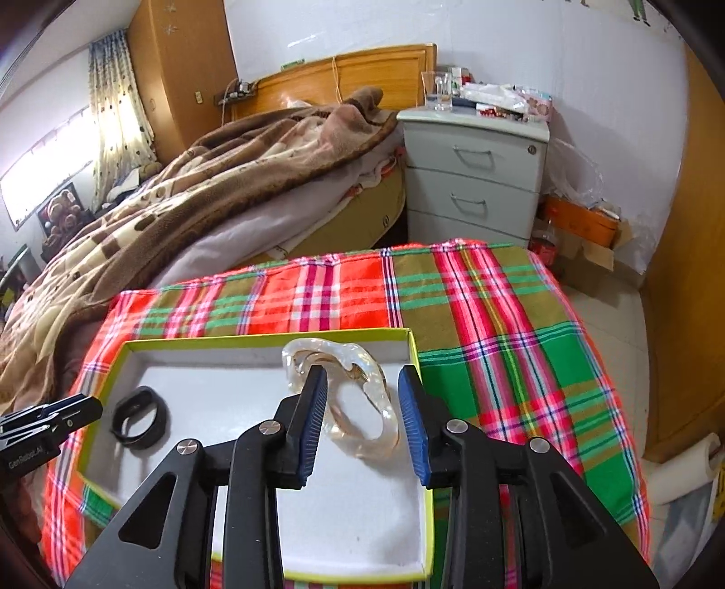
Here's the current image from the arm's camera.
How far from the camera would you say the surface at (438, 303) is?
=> 232mm.
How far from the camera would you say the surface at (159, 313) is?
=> 271mm.
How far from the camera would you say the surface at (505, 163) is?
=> 560mm.
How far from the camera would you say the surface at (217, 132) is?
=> 1025mm.
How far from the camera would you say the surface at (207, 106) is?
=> 1316mm.
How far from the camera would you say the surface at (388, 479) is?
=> 141mm.
